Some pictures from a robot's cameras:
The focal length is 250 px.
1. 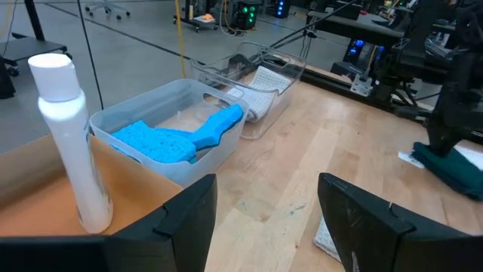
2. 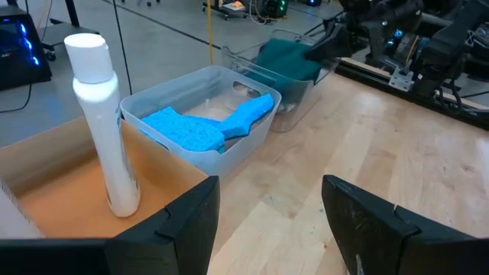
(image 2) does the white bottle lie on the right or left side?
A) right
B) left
B
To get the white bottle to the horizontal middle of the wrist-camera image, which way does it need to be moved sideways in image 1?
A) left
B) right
B
